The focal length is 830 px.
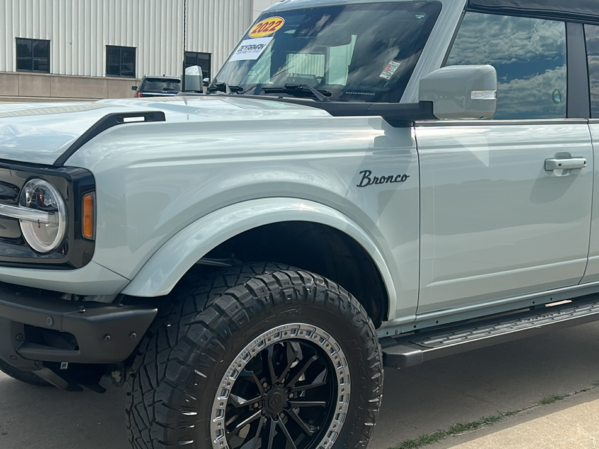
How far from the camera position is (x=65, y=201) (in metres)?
2.67

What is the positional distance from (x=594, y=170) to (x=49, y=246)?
2.62m

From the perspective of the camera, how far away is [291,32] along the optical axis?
168 inches

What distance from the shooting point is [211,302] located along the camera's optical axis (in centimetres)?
282

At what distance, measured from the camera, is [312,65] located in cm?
399

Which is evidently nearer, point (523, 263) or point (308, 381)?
point (308, 381)

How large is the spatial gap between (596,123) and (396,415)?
1797mm

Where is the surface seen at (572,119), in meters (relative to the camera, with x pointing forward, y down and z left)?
(4.06, -0.52, -1.37)

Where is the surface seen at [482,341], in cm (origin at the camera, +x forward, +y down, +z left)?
(362, 51, -81)

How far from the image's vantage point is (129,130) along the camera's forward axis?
278 cm

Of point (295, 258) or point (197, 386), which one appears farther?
point (295, 258)

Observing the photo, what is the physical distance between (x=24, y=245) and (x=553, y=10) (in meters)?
2.80

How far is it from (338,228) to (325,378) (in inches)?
22.5

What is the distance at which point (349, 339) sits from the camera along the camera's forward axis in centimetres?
312

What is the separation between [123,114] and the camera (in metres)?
2.78

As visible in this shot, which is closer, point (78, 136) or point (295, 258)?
point (78, 136)

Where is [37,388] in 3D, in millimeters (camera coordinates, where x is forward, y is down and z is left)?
(4370, 838, 1336)

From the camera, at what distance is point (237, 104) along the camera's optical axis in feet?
11.9

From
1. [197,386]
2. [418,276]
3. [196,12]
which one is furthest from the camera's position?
[196,12]

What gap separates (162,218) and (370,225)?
2.87 ft

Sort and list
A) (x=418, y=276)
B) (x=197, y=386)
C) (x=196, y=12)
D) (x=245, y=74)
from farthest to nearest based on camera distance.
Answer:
(x=196, y=12), (x=245, y=74), (x=418, y=276), (x=197, y=386)

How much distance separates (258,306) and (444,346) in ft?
3.39

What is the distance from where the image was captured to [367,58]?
3.77 meters
